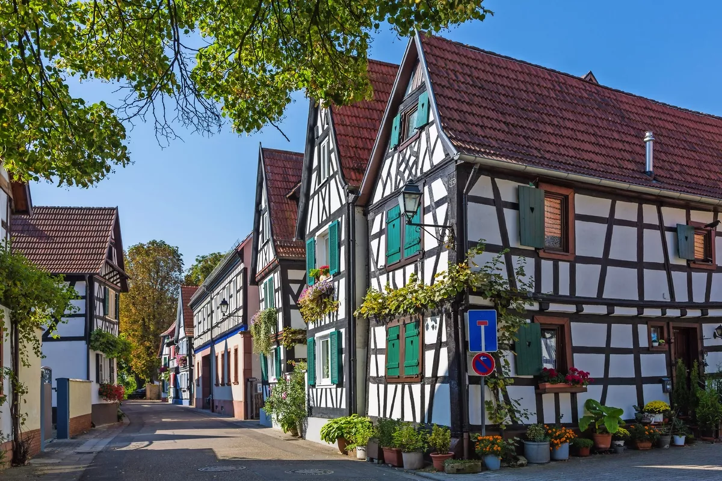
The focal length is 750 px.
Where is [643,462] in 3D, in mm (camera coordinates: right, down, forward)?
(4659, 3657, 12422)

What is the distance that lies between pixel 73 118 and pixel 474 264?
276 inches

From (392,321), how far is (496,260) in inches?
128

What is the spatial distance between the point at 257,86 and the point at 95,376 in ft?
75.2

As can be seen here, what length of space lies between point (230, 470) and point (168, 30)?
7.60 m

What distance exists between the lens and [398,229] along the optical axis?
626 inches

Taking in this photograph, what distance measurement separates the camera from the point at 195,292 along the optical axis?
50.7m

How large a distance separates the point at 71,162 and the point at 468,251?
6.71 m

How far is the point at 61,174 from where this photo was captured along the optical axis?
9.90 m

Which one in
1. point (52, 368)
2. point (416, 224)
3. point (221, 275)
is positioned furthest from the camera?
point (221, 275)

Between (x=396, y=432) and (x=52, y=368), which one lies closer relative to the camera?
(x=396, y=432)

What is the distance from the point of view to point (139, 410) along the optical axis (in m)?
45.0

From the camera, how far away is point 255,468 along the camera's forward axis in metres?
13.6

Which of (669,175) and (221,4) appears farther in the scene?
(669,175)

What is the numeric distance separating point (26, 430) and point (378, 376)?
24.5ft

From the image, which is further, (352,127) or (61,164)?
(352,127)

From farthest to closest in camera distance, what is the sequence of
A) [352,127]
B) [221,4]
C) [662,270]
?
[352,127] > [662,270] > [221,4]

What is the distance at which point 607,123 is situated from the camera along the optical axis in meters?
17.1

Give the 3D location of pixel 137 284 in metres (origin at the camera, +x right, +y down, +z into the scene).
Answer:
(-17.74, 3.51, 59.78)

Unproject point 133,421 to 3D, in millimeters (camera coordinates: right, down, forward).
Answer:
(-9755, 7765, 32344)

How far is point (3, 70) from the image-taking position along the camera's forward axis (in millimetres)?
8781

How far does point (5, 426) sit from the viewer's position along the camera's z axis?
559 inches

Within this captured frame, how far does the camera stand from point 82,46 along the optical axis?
9.79m
